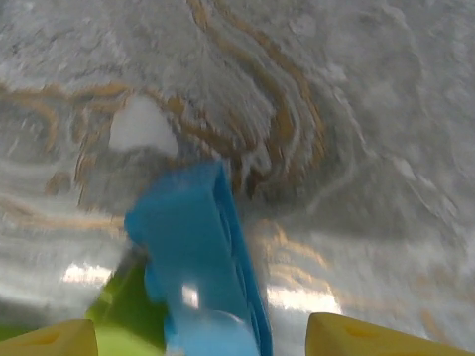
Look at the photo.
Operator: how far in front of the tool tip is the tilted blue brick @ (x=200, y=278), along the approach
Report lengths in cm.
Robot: 0.5 cm.
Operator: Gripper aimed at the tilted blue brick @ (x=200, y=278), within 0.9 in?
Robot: Yep.
